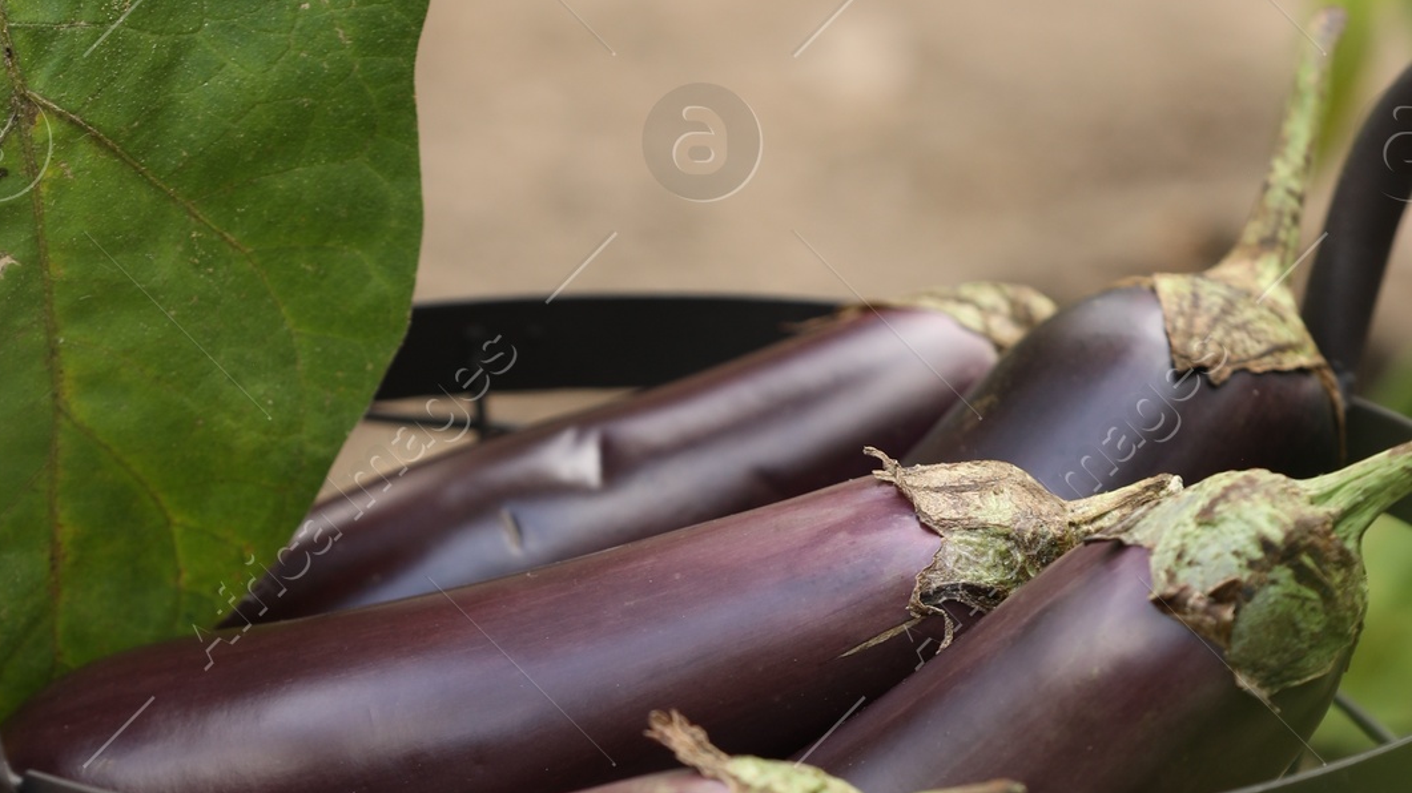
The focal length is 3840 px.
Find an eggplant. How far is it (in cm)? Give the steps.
Position in the image: (564, 659)
Edge pixels: (17, 764), (1149, 506)
Apparent span = √((1149 - 17)² + (764 - 506)²) = 1161 px
Real span ≈ 17.8 cm
Distance = focal length × real span / apparent span = 3840 × 17.8 / 1161 = 58.9 cm
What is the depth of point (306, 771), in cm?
58.1
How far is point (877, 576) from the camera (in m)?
0.593
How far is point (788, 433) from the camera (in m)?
0.663
